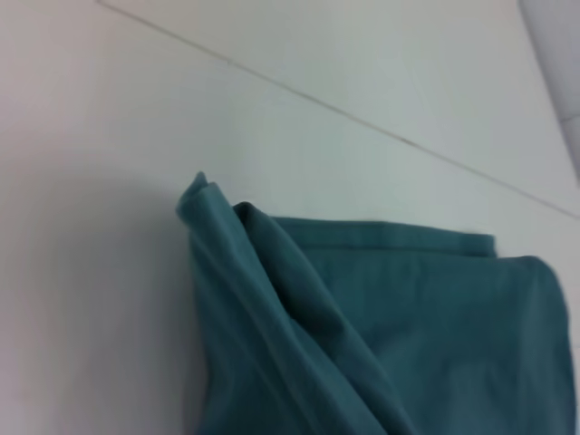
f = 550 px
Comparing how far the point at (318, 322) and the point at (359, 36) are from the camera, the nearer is the point at (318, 322).
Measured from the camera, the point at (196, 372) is 29 centimeters away.
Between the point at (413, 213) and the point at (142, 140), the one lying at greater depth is the point at (413, 213).
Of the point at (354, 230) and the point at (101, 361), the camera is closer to the point at (101, 361).
